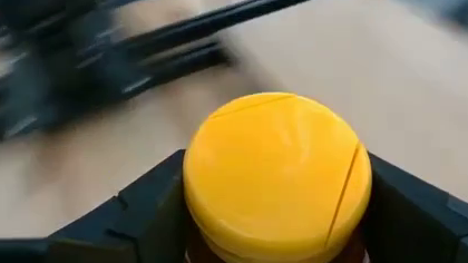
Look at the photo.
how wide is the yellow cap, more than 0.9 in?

yes

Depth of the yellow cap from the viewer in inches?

3.3 in

